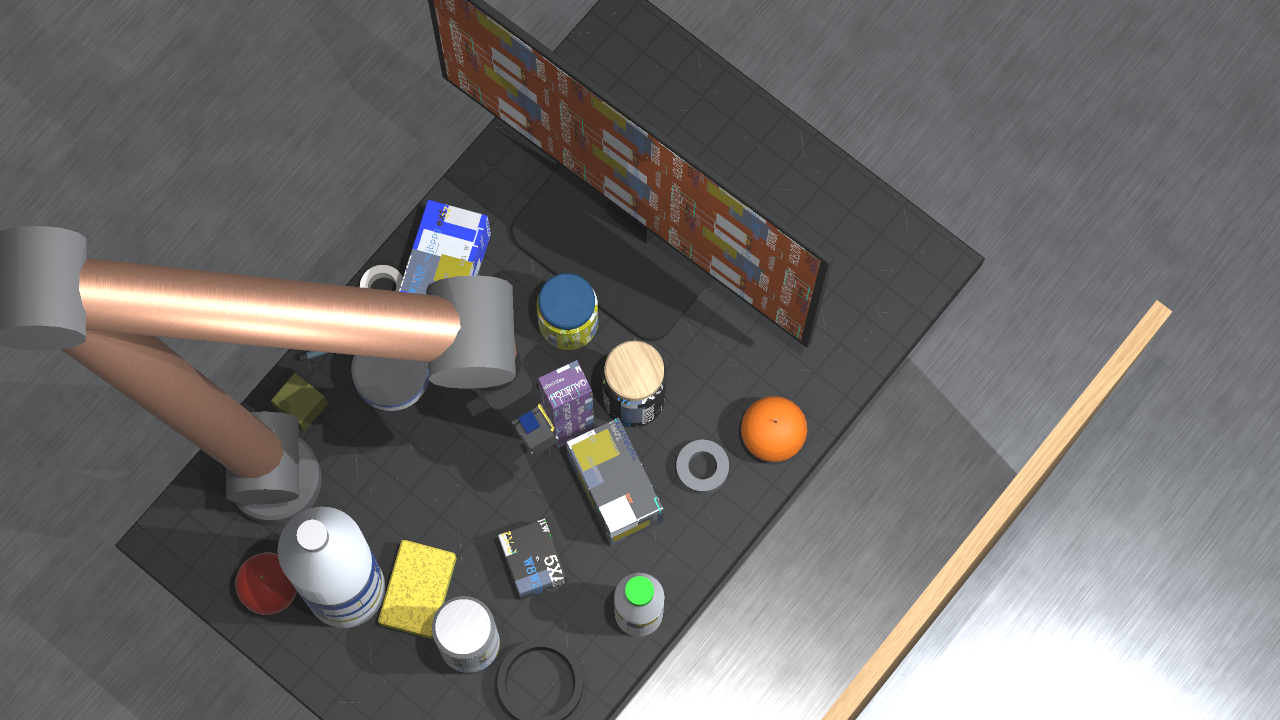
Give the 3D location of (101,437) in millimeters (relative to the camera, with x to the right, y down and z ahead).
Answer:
(-756, 109, 3623)

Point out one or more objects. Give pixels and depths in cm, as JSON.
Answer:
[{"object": "box", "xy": [567, 402], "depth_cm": 269.7}]

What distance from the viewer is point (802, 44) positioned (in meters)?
3.78

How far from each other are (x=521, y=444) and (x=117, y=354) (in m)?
0.72

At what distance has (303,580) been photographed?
2.59 m

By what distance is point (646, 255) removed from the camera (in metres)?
2.92

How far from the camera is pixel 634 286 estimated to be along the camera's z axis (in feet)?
9.57

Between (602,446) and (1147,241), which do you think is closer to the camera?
(602,446)

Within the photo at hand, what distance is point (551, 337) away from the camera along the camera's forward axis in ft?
9.41

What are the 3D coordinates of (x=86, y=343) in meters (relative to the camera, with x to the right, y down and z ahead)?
(-0.469, -0.014, 2.188)

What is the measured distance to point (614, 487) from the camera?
9.159 feet

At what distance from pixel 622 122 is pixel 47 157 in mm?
1436

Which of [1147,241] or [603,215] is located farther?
[1147,241]

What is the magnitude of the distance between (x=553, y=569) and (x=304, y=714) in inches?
33.45

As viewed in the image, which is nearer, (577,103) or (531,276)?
(577,103)

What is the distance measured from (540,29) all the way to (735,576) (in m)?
0.86

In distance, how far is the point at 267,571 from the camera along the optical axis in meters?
2.78

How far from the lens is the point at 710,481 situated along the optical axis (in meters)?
2.85
